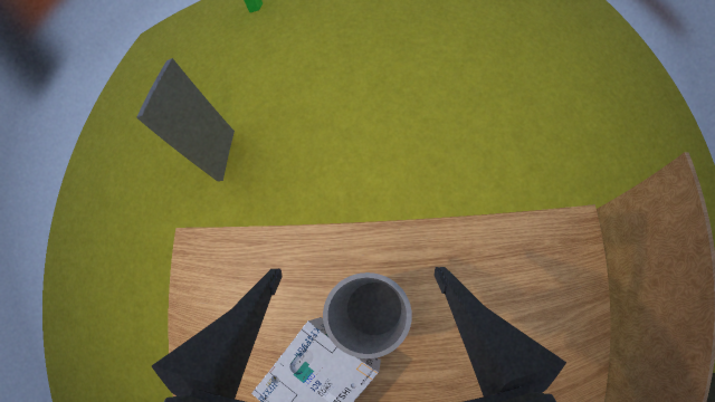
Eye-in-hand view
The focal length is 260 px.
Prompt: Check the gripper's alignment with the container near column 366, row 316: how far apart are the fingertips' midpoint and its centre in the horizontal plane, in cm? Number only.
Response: 3.2

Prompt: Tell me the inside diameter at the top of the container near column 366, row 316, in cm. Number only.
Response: 6.7

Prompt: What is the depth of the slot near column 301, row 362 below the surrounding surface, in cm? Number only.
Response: 0.7

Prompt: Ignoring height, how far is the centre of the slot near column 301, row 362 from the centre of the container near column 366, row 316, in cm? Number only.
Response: 9.6

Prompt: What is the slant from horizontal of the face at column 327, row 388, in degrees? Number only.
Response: 0

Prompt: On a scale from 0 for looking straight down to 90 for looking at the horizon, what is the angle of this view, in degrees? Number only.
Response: 21

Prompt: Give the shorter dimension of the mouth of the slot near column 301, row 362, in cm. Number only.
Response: 1.7

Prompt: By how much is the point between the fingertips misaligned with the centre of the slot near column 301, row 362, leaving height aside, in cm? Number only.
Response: 11.9

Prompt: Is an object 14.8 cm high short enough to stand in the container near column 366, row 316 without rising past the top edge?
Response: no

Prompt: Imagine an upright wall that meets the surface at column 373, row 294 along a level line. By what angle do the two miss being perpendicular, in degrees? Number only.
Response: 0

